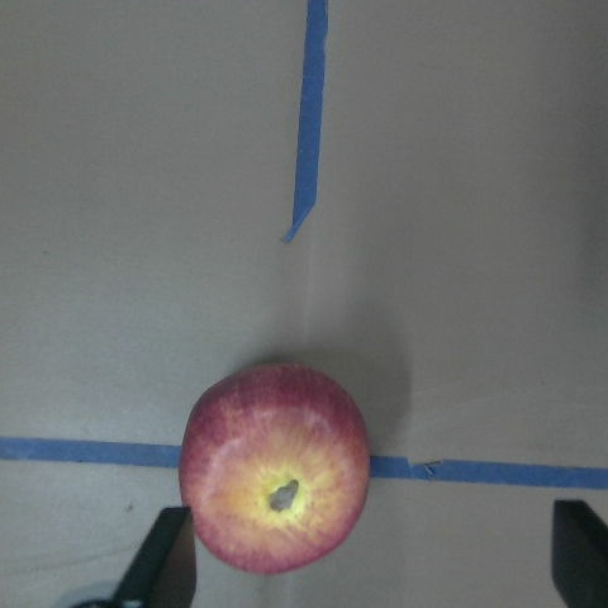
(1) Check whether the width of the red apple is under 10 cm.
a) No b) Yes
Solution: b
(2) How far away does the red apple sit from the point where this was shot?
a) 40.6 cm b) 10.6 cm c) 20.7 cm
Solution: c
